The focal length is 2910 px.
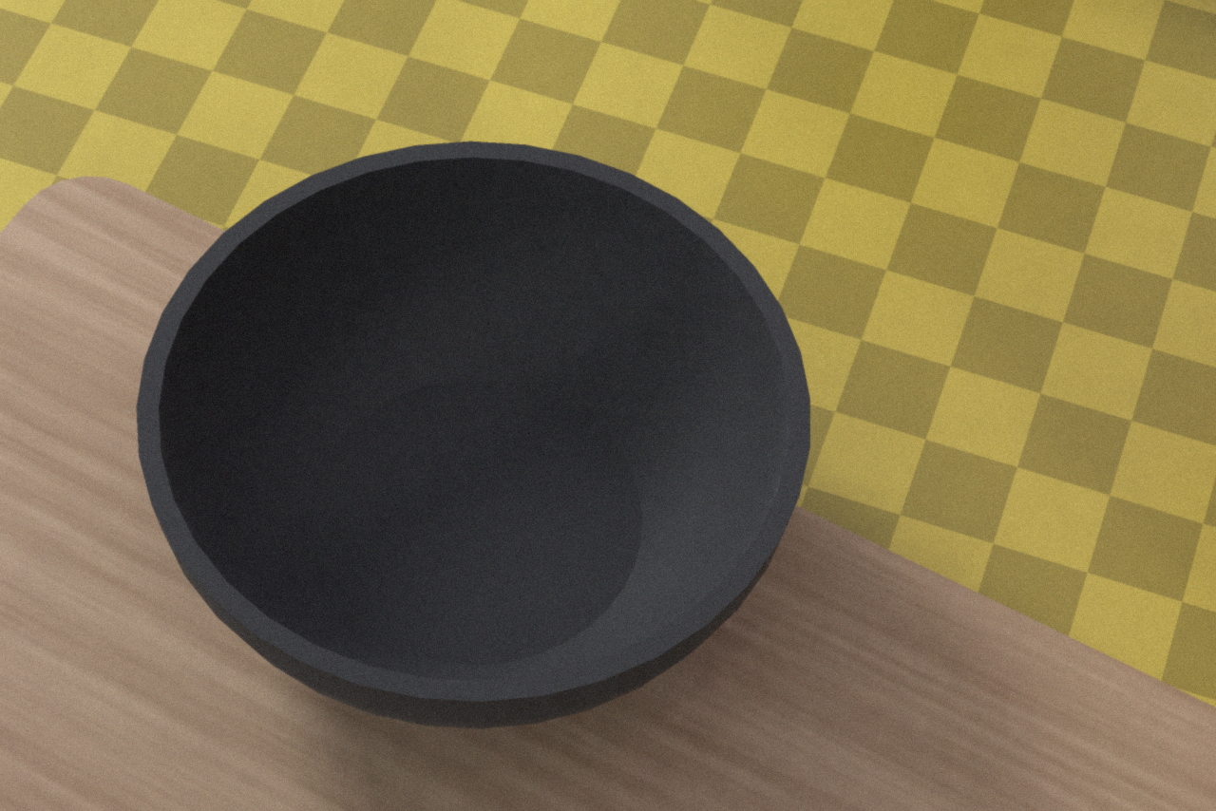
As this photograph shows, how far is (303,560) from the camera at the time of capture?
0.415m

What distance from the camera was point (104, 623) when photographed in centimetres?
41.4

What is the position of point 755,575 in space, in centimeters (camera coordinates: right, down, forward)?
(2.0, 2.3, 38.4)

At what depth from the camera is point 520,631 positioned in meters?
0.411

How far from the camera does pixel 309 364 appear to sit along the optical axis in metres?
0.427

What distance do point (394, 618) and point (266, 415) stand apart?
0.036 metres

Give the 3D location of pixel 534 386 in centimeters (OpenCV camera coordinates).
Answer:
(-1.1, -0.3, 43.4)

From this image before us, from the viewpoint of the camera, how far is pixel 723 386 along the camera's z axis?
0.419 metres

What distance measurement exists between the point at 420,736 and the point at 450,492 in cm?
3.8

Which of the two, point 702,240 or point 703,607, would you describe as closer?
point 703,607

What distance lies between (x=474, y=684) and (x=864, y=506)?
83mm

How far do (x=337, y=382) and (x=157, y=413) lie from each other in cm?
4.2

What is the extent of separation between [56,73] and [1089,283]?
0.554ft

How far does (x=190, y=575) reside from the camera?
38.3cm

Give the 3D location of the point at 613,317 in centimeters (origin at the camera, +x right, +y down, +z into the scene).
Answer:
(0.1, -1.3, 43.1)

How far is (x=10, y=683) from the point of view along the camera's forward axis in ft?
1.338

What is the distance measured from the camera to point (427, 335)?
0.434m

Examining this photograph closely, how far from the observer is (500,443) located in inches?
16.88

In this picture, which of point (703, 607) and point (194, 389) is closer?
point (703, 607)

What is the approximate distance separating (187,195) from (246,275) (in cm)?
4.7
